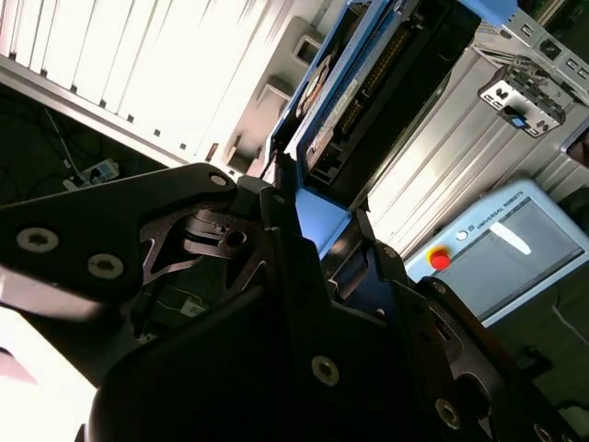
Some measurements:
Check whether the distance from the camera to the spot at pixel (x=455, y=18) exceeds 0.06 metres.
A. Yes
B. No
A. Yes
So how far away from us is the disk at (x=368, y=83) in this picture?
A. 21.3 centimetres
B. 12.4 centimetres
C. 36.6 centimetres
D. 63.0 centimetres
B. 12.4 centimetres
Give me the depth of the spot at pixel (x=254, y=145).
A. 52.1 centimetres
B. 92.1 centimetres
A. 52.1 centimetres
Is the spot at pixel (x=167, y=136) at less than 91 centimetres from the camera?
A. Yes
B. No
A. Yes
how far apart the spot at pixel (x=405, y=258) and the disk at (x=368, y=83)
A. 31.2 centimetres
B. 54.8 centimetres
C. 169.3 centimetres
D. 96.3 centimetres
B. 54.8 centimetres
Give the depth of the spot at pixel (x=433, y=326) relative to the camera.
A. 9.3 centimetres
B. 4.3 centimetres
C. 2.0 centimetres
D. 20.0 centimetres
A. 9.3 centimetres
